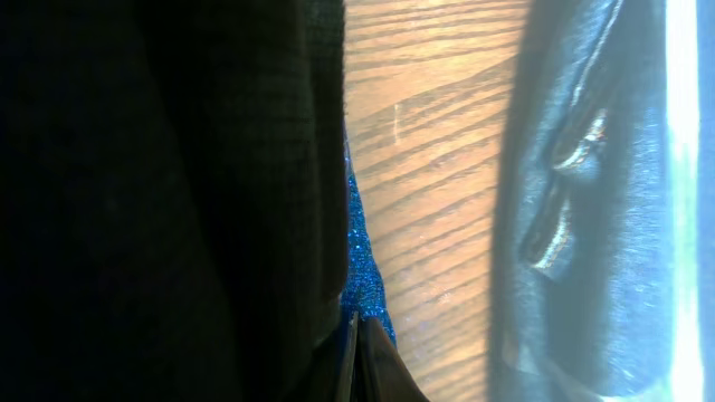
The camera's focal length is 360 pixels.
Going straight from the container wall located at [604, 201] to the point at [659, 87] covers 1.8 inches.
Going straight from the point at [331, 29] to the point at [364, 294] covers 3.5 inches.
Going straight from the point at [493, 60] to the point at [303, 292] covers 4.4 inches.
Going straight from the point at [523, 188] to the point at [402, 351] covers 3.3 inches.
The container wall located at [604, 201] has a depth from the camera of 5.6 inches.
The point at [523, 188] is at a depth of 6.0 inches.
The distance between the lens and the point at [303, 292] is 4.4 inches.
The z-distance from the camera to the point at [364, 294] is 5.2 inches.
